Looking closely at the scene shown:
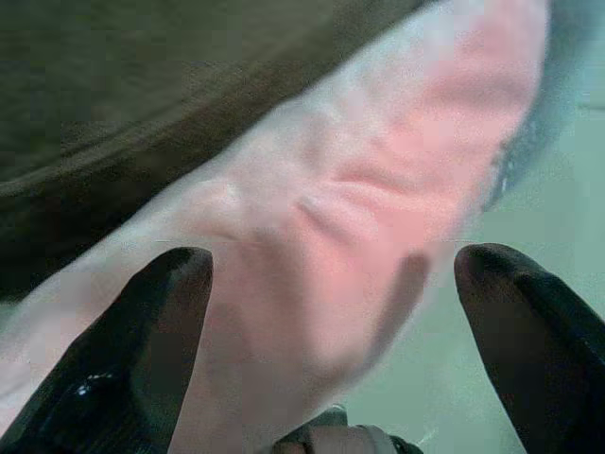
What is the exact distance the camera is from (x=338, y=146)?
0.463 ft

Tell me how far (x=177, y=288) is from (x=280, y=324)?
52mm

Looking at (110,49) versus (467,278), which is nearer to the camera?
(467,278)

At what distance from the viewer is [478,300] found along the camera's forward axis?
0.09m

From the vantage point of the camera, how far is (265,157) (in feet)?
0.48

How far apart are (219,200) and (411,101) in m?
0.08

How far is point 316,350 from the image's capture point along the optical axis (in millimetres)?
128

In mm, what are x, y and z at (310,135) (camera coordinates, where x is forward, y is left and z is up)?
(146, -3, 34)

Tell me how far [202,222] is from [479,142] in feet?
0.36

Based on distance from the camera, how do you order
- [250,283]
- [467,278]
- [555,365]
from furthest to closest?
[250,283], [467,278], [555,365]

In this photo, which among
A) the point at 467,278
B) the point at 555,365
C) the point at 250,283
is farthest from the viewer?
the point at 250,283

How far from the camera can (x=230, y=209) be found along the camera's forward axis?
13.4 centimetres

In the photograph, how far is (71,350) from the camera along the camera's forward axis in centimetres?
6.3

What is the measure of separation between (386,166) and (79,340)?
4.23 inches

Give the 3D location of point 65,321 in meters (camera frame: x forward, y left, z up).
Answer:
(0.118, 0.073, -0.029)

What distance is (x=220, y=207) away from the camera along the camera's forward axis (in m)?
0.14

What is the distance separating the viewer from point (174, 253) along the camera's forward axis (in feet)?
0.30

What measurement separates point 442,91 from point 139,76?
11.2cm

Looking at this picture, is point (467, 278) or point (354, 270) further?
point (354, 270)

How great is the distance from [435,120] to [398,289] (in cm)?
6.5

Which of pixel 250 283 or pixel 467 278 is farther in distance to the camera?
pixel 250 283

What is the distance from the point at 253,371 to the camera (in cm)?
12.0

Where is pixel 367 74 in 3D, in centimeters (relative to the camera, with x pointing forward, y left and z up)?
(15.4, -2.6, 6.1)
